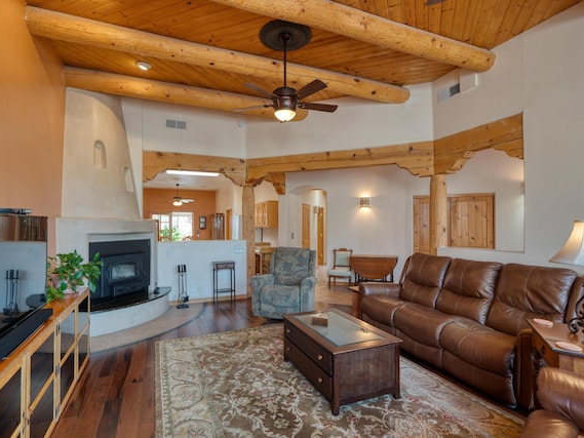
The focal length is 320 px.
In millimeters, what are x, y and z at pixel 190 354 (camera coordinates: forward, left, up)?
(3216, 1037, -1383)

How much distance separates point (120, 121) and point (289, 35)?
10.2ft

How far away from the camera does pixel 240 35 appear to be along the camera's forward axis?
3.39 meters

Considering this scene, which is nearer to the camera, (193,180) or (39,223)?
(39,223)

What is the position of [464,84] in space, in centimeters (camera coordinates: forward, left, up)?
(415, -225, 176)

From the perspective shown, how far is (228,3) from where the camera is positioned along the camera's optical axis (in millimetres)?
2559

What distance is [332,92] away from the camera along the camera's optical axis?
488 centimetres

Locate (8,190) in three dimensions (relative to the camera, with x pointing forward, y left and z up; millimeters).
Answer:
(2620, 2366, 240)

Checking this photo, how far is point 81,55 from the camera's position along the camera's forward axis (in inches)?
149

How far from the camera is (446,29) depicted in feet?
11.0

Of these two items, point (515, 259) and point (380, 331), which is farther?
point (515, 259)

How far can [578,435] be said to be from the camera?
51.7 inches

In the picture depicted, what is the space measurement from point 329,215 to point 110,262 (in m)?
4.57

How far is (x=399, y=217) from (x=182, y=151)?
177 inches

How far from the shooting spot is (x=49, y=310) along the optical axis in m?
2.05

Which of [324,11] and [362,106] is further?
[362,106]

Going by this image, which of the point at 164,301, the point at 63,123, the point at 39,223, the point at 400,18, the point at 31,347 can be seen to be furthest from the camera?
the point at 164,301

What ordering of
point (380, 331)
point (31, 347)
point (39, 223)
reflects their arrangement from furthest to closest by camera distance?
point (380, 331)
point (39, 223)
point (31, 347)

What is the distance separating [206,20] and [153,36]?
645 millimetres

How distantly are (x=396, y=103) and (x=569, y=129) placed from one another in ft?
7.40

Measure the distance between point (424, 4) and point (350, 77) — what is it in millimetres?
1541

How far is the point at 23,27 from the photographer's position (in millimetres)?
2914

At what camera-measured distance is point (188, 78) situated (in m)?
4.43
